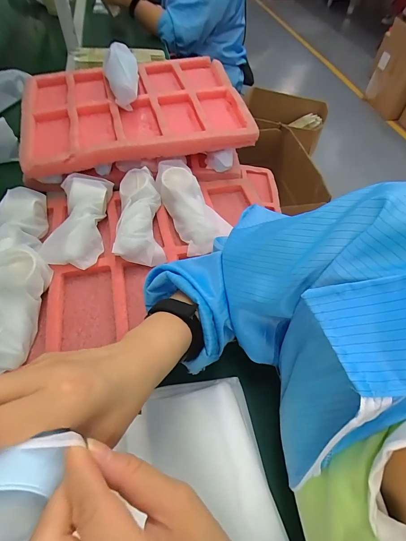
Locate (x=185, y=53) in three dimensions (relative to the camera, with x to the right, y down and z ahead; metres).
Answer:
(-0.065, -0.799, 1.097)

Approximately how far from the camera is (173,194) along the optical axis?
0.524m

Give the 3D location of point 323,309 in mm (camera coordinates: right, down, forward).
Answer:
(78, 25, 193)

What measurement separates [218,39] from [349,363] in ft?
4.340

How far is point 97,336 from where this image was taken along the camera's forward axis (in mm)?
412

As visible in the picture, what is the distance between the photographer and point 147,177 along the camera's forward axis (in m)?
0.519

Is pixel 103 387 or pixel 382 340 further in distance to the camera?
pixel 103 387

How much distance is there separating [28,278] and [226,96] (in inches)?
20.89

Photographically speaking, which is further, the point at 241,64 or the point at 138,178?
the point at 241,64

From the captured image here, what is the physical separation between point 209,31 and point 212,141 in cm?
82.8

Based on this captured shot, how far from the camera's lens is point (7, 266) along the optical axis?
393mm

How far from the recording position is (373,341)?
176 millimetres

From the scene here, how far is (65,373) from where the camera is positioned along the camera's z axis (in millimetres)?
188

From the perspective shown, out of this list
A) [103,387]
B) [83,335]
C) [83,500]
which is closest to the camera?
[83,500]

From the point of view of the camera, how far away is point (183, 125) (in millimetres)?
567

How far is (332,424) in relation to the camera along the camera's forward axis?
0.222 meters

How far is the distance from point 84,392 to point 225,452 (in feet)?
0.700

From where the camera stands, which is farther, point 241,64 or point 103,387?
point 241,64

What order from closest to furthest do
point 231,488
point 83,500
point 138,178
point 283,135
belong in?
point 83,500
point 231,488
point 138,178
point 283,135

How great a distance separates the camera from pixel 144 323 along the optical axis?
0.285 meters

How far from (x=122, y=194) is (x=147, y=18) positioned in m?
0.847

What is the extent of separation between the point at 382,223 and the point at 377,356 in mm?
81

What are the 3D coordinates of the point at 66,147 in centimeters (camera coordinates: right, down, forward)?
(-23.3, -21.1, 51.1)
